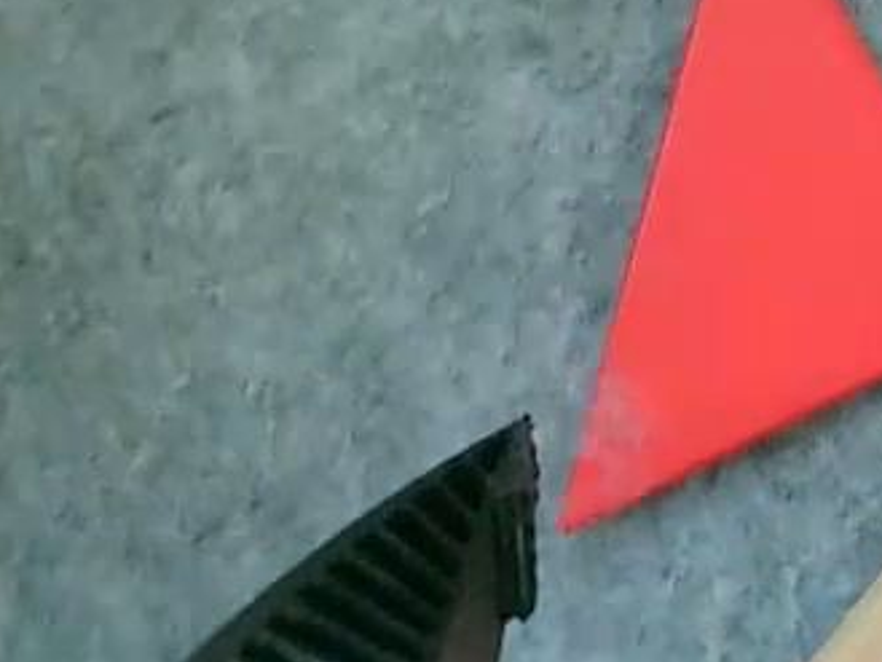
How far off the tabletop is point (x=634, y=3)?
Its height is 0.0 cm.
